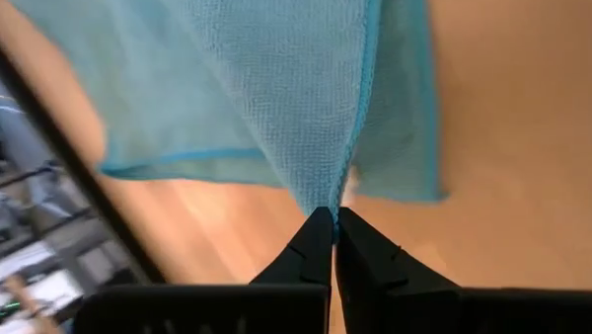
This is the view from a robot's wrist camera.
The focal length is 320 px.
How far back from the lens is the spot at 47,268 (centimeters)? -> It's about 254.1 centimeters away.
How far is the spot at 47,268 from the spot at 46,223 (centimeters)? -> Somewhere around 92.3 centimeters.
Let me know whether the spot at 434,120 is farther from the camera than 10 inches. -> No
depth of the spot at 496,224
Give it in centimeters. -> Roughly 13.0 centimeters from the viewpoint.
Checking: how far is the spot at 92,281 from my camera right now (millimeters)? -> Somewhere near 2561 millimeters.
